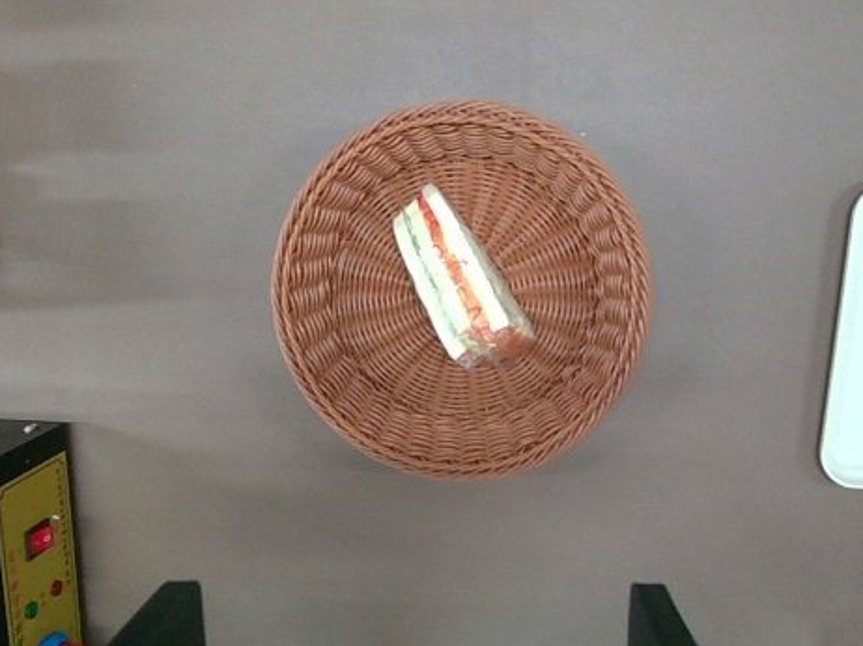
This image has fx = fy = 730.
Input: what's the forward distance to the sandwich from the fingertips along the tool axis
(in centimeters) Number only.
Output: 35.7
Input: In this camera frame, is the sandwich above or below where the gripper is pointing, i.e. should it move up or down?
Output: up
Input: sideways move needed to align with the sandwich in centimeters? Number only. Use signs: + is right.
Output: +0.2
